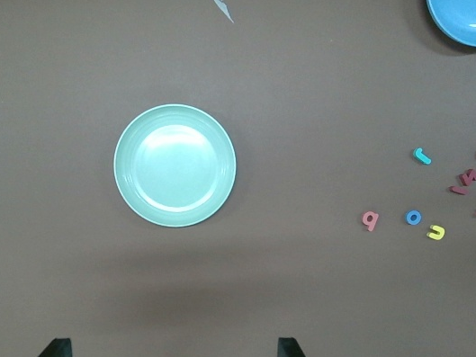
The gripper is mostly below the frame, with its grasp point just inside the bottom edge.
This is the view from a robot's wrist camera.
Input: Would a 90 cm advance of the TCP along its approach vector fall short of the green plate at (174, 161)? Write 1 for yes and 0 for no.
Output: 0
Input: Relative to the hand, does the green plate fall on the left or right? Tell me briefly.
Output: Easy: left.
Input: In the gripper's own coordinates, how far up or down is the green plate from its approach axis? Tell me briefly.
Output: 11.3 cm up in the wrist view.
